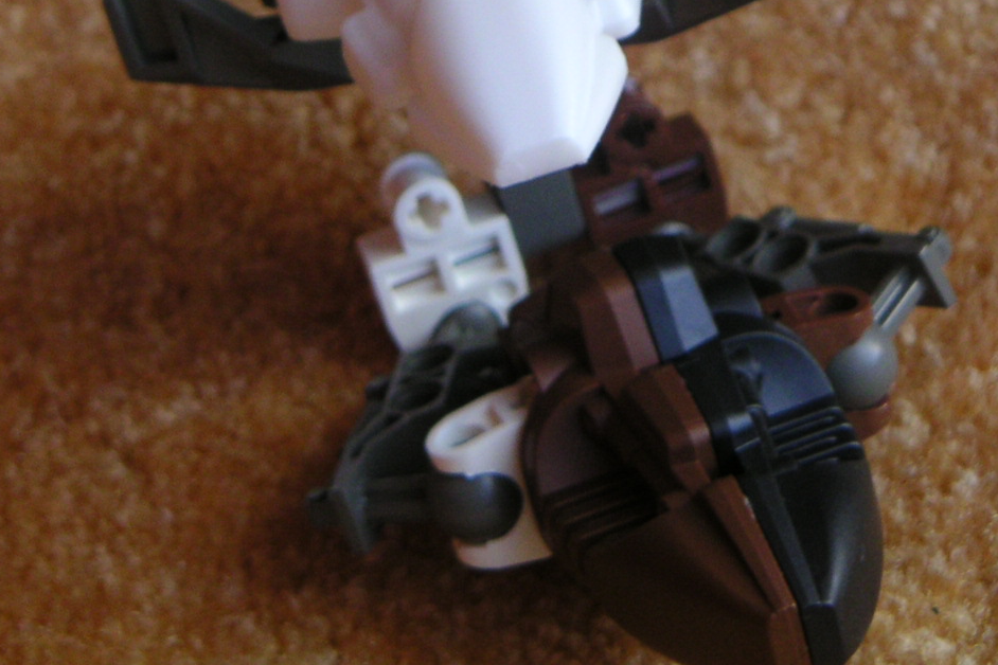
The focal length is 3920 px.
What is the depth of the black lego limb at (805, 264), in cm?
53.8
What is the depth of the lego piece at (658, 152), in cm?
52.1
